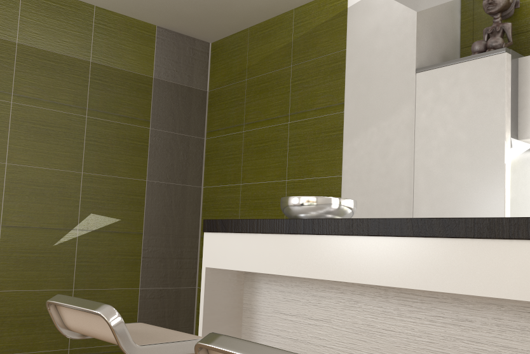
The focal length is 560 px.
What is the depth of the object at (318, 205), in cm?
231.3
